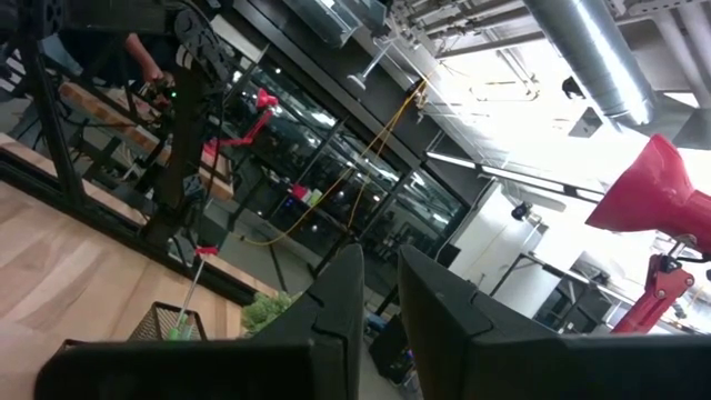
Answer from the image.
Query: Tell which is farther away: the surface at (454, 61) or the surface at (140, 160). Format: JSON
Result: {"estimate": "surface at (454, 61)"}
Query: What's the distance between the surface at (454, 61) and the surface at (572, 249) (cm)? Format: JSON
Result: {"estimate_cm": 259}
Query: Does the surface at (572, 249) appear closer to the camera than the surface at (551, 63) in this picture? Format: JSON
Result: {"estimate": false}
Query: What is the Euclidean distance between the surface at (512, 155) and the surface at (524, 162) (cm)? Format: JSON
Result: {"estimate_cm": 17}
